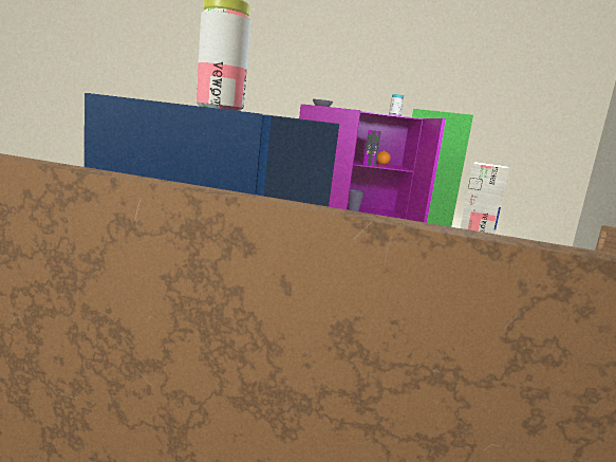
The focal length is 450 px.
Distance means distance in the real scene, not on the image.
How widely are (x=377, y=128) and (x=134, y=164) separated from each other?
6.899 ft

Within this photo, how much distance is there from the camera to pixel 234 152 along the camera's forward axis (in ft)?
1.719

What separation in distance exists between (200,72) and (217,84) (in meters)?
0.031

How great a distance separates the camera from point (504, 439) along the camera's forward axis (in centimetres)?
22.9

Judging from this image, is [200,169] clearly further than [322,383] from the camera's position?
Yes

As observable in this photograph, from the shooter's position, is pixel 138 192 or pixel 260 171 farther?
pixel 260 171

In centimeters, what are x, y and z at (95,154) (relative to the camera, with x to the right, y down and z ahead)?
(-23.5, -8.4, 49.9)

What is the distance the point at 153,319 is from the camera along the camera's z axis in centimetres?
27.0

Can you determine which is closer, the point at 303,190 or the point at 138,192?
the point at 138,192

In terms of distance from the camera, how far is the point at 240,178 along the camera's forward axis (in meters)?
0.533

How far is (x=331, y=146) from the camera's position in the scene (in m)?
0.598

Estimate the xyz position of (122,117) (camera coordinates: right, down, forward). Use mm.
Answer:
(-204, -124, 494)

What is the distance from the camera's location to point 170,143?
1.671 feet

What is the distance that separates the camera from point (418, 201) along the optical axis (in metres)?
2.113

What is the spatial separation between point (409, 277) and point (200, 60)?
0.479m

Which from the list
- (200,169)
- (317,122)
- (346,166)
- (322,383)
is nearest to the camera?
(322,383)

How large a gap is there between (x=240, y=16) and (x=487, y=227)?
24.25 inches

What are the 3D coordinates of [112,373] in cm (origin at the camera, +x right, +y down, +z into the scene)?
(-12.4, 9.0, 28.6)

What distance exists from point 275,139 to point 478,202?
0.537 m

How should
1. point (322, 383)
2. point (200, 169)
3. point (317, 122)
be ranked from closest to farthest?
point (322, 383)
point (200, 169)
point (317, 122)

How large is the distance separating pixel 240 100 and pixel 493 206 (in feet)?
1.822

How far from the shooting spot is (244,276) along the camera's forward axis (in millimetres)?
248

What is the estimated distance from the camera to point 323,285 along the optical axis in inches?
9.35
